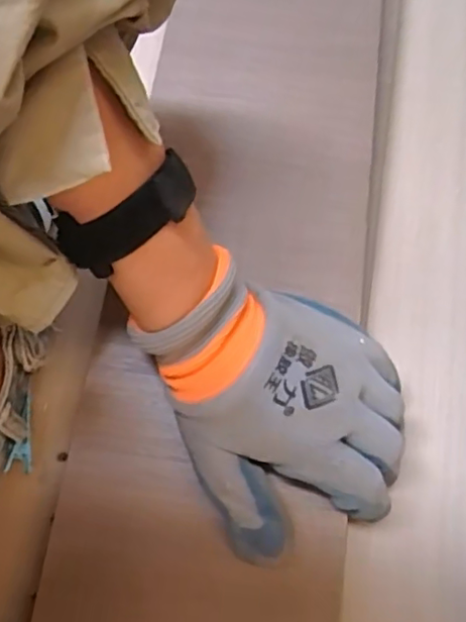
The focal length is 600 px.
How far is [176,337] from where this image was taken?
0.958 feet

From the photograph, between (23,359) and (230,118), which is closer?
(23,359)

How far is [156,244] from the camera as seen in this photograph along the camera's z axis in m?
0.27

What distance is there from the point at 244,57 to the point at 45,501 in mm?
306

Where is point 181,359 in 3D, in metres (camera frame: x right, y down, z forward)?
(-0.025, 0.023, 0.298)

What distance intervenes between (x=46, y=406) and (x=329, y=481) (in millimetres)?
176

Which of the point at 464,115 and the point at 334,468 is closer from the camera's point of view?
the point at 334,468

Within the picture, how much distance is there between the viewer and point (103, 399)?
340mm

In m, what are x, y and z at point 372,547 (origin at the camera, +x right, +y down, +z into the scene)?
(0.078, 0.131, 0.354)

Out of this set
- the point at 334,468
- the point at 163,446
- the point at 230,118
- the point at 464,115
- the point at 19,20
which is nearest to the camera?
the point at 19,20

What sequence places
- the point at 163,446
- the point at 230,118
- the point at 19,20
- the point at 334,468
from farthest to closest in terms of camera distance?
the point at 230,118 > the point at 163,446 > the point at 334,468 > the point at 19,20

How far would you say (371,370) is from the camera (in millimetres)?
322

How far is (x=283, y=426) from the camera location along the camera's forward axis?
0.29 m

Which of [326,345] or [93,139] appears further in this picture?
[326,345]

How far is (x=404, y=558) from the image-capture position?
356 mm

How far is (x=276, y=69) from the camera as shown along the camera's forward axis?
39.4cm

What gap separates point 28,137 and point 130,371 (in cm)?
16.8

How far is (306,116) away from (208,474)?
0.23m

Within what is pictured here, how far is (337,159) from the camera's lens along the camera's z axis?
380mm

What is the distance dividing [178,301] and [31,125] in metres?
0.11

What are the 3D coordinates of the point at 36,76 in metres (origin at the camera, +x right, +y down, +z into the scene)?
(-0.065, -0.078, 0.194)

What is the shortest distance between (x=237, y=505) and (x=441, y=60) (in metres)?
0.33

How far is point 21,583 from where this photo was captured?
13.70 inches
